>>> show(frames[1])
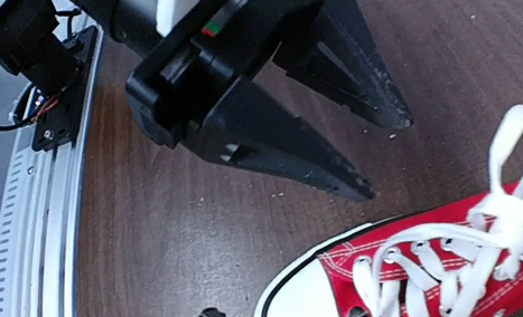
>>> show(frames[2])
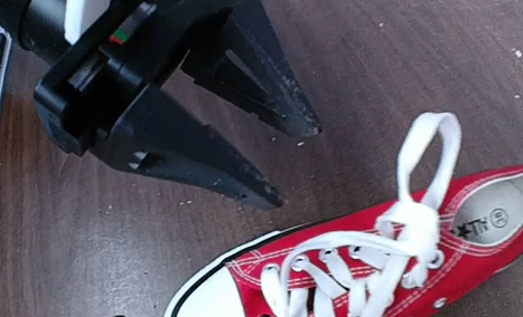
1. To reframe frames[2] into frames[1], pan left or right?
Left
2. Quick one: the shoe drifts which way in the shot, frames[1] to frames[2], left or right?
Left
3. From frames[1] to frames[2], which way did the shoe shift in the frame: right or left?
Left
